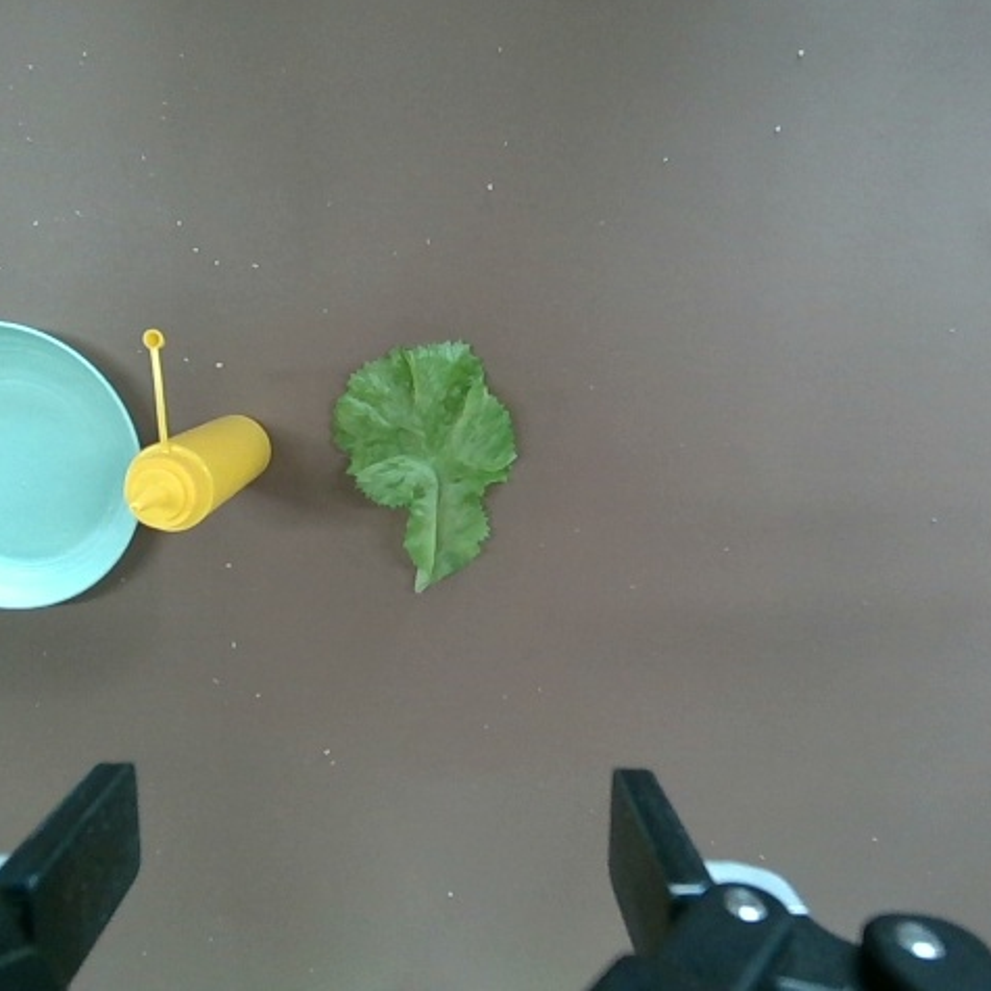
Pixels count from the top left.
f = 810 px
> Is the yellow squeeze bottle left or right of the fingertips from this viewpoint?
Left
> For the leaf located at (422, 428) to end up at the yellow squeeze bottle, does it shift right or left?
Left
> would the gripper's fingertips end up beyond the leaf after going 0.2 m forward?
No
